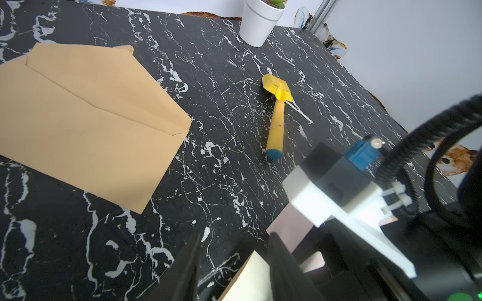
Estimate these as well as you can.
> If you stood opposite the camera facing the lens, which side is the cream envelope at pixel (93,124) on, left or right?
right
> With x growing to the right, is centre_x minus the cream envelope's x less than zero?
no
